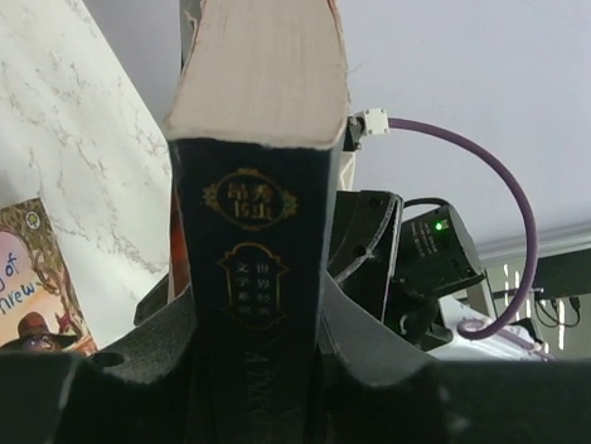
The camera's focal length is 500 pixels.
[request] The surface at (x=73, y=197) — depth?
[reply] 41.9 centimeters
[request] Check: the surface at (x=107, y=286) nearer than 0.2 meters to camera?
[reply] No
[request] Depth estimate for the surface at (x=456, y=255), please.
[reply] 34.9 centimeters
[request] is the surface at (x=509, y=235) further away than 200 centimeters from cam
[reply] No
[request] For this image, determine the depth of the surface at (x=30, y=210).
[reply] 34.3 centimeters
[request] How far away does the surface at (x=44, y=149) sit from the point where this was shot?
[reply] 39.5 centimeters
